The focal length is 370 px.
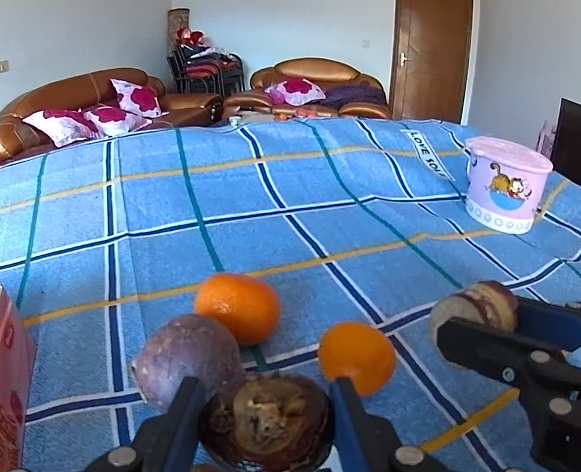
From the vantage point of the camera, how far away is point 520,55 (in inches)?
103.69

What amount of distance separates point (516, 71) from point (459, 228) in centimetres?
353.2

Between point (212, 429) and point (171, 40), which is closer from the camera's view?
point (212, 429)

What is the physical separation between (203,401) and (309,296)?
0.137 meters

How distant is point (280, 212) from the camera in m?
0.328

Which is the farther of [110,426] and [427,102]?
[427,102]

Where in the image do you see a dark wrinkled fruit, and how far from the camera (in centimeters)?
(268,433), 8.9 centimeters

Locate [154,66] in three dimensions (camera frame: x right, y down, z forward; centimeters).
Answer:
(-145.3, -194.4, 356.9)

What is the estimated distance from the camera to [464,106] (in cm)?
378.4

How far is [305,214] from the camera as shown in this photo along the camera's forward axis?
330mm

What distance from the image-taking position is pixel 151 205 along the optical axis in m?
0.310

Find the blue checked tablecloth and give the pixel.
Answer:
(217, 197)

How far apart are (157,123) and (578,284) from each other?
2.713 m

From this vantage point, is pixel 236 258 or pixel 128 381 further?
pixel 236 258

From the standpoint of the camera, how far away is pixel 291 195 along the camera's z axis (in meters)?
0.355

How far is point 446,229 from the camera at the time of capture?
0.329 meters

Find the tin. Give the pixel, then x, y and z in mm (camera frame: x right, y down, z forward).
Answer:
[3, 394], at (-137, 69, 121)

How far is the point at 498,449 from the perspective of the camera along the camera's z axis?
135mm

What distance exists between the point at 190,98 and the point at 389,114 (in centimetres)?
186.3

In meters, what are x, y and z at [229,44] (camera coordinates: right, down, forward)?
(-0.661, -2.275, 3.833)
